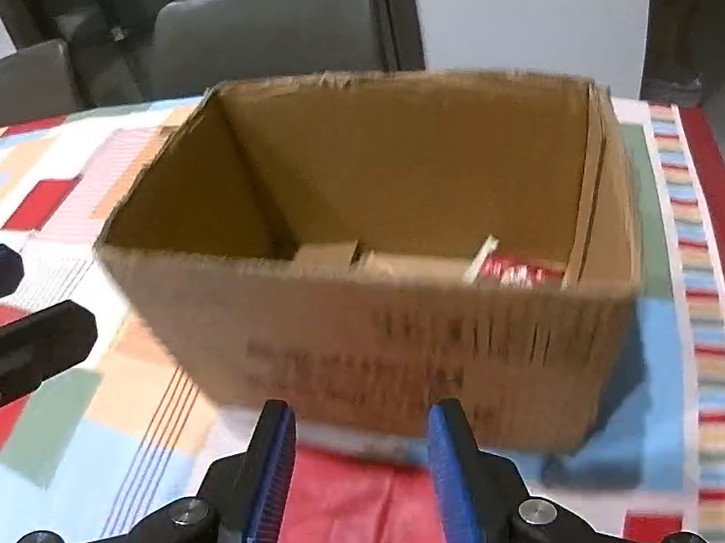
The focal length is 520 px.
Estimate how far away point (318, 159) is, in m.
0.333
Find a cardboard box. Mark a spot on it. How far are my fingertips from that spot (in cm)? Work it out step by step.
Where the fingertips would meet: pixel (365, 417), depth ~ 12.9 cm
Cardboard box: pixel (430, 164), depth ~ 31.3 cm
Ahead = object depth - fingertip depth = 31.3 - 12.9 = 18.4 cm
Right of the fingertips ~ 4.1 cm
Down from the fingertips ~ -10.5 cm
Straight-line distance = sqrt(ahead**2 + right**2 + down**2) = sqrt(18.4**2 + 4.1**2 + (-10.5)**2) = 21.6 cm
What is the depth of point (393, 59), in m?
1.363
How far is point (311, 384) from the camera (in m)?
0.257
